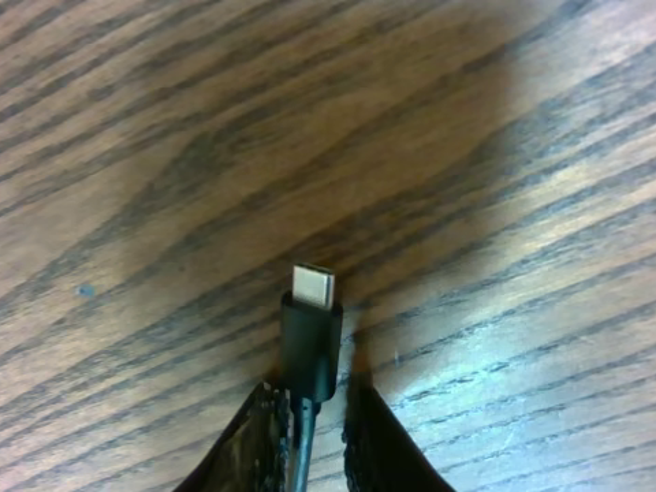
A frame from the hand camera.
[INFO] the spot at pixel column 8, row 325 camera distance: 9.6 centimeters
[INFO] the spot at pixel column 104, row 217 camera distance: 8.5 centimeters
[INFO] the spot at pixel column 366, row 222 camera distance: 8.0 centimeters
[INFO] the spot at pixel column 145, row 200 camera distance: 8.2 centimeters
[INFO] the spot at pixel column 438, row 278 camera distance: 8.3 centimeters
